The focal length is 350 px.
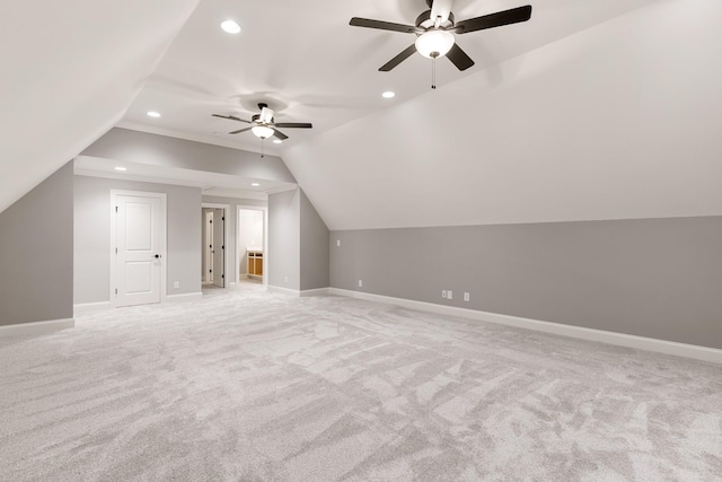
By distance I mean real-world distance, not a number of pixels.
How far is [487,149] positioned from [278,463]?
3873mm

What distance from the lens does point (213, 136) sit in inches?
225

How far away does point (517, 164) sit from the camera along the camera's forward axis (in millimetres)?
4184

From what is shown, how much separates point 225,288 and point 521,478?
27.0 feet

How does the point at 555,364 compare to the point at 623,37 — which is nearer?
the point at 623,37

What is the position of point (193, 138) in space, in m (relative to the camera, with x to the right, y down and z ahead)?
(-2.77, -1.70, 5.72)

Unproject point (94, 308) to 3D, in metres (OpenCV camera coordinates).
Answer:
(-4.54, 1.15, 5.88)

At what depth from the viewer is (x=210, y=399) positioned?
8.57 feet

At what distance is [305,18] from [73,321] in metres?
4.93

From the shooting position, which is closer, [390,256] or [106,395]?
[106,395]

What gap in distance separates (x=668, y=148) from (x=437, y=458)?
11.4ft

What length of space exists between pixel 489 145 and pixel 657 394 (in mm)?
2883

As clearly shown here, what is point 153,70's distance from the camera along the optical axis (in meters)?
3.53

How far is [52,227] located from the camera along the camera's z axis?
15.0 feet

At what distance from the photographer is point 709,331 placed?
3.47 meters

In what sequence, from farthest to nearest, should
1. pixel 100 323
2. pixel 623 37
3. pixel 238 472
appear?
1. pixel 100 323
2. pixel 623 37
3. pixel 238 472

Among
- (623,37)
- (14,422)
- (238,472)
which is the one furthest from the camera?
(623,37)

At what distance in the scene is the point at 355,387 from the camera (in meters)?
2.82

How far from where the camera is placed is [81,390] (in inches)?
109

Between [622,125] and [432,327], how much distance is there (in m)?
3.10

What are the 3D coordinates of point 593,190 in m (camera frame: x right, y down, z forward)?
(2.63, -0.57, 3.91)

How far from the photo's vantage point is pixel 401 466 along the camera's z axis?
184 cm

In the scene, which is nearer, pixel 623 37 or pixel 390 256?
pixel 623 37
